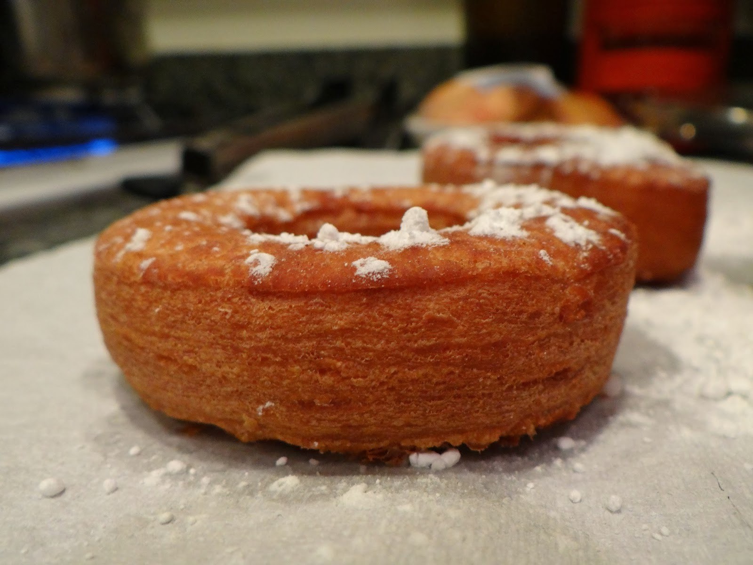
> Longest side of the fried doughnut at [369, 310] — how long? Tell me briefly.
83 mm end to end.
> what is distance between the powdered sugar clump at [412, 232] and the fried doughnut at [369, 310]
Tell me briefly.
Roughly 16 mm.
